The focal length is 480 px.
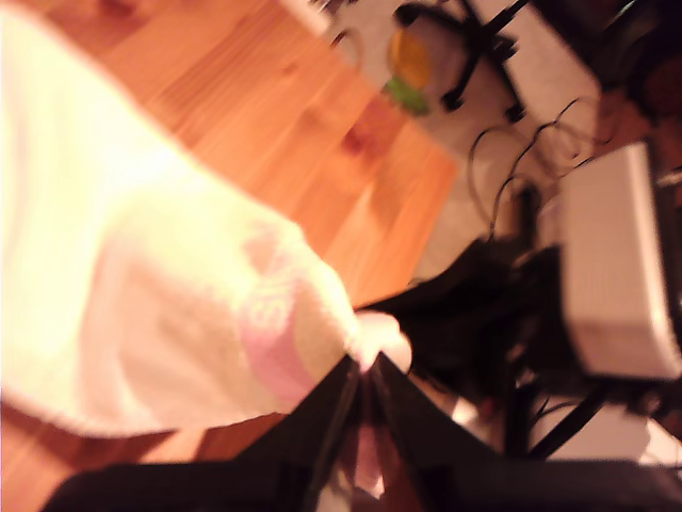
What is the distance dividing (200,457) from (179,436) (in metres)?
0.019

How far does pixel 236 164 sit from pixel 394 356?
295mm

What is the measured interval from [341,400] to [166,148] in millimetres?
299

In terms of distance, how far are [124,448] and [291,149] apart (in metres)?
0.262

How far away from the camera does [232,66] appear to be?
41.5cm

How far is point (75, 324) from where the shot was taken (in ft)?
0.909

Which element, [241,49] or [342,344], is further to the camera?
[241,49]

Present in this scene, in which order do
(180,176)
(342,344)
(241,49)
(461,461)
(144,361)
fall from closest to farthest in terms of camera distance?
(461,461) → (342,344) → (144,361) → (180,176) → (241,49)

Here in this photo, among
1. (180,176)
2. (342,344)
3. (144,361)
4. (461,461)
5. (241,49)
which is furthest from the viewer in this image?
(241,49)

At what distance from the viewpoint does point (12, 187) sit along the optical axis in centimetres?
28.3

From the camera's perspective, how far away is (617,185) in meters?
0.155

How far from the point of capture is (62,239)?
0.948ft

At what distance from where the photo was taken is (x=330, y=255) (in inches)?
16.10

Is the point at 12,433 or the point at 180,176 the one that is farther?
the point at 180,176

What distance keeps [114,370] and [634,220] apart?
0.257 meters

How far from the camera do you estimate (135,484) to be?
5.5 centimetres

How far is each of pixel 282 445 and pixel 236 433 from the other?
26.7 centimetres

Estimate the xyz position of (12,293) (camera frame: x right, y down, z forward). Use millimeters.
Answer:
(-191, 16, 271)

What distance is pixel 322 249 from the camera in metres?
0.406

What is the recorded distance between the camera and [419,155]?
0.508 m

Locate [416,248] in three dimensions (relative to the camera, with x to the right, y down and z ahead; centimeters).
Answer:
(6.1, -1.7, 46.4)

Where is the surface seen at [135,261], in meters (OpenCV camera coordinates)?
(-0.124, -0.002, 0.276)

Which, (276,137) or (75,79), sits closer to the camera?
(75,79)
